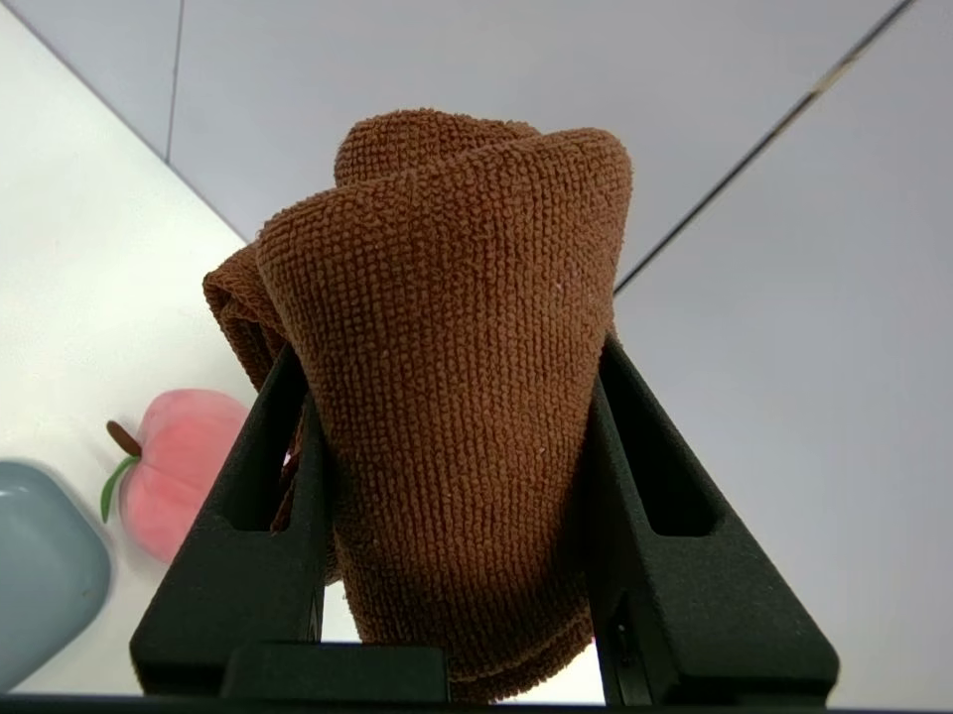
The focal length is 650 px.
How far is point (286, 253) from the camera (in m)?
0.08
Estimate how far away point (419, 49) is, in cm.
39.1
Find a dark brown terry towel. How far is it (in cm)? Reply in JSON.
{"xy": [428, 276], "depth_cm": 7.6}
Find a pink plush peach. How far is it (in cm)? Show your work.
Pixel: (195, 417)
Endpoints: (124, 526), (192, 390)
Apparent size = √((192 − 124)² + (526 − 390)²) = 152 px
True size ≈ 9.9 cm
Distance from the camera = focal length × true size ÷ apparent size = 650 × 9.9 ÷ 152 = 42.3 cm
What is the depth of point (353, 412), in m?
0.08
